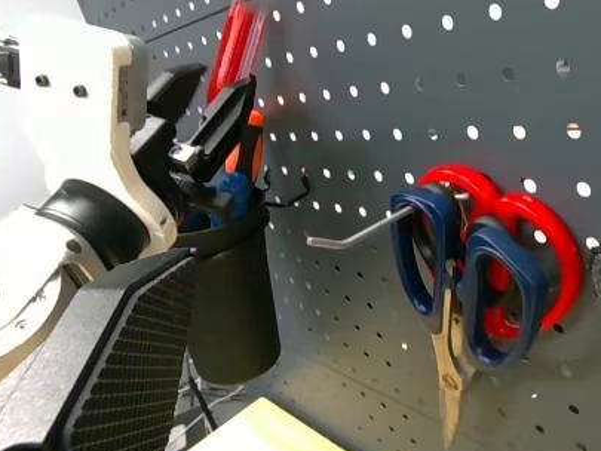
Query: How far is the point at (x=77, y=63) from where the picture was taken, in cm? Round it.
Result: 22cm.
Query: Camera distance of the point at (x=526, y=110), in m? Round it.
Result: 0.22m.
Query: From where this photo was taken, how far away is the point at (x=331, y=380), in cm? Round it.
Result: 49cm.
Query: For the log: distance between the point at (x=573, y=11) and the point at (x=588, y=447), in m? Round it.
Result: 0.21m.
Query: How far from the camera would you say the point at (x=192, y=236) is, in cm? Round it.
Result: 31cm.
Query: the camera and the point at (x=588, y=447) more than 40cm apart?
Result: No.
